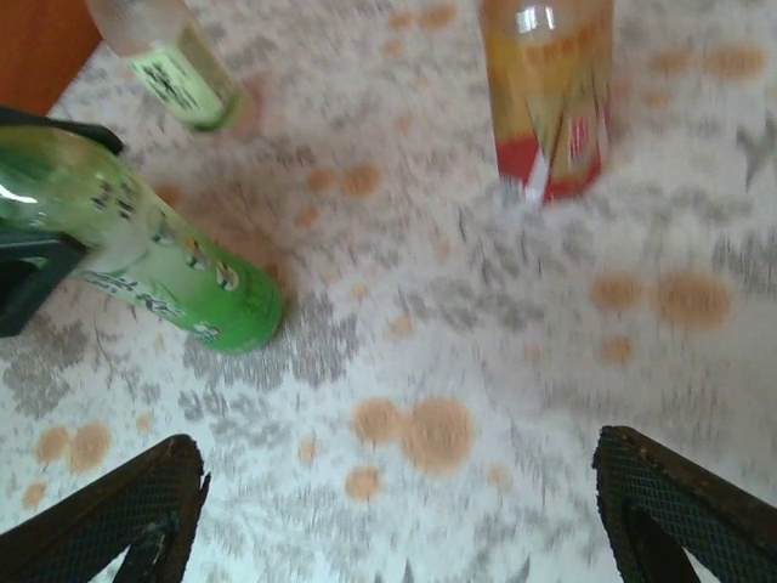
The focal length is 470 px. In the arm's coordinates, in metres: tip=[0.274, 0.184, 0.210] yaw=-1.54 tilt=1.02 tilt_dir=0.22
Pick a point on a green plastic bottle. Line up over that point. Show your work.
Green plastic bottle: at (63, 185)
Where the gripper would land: (505, 522)
Gap right in the image ≈ -0.156 m
Gap up in the image ≈ 0.127 m
Image right, in the arm's axes = (cos(yaw), sin(yaw)) = (cos(-1.54), sin(-1.54)) = (0.031, -1.000)
Image up, in the arm's axes = (-sin(yaw), cos(yaw)) = (1.000, 0.031)
Move = gap right × image right + gap up × image up = -0.156 × (0.031, -1.000) + 0.127 × (1.000, 0.031) = (0.122, 0.160) m
New position = tip + move = (0.274, 0.184) + (0.122, 0.160) = (0.396, 0.344) m
Length of the move = √(0.122² + 0.160²) = 0.201 m
Lined up to begin with (within 0.02 m)? 0.201 ≥ 0.02, so no
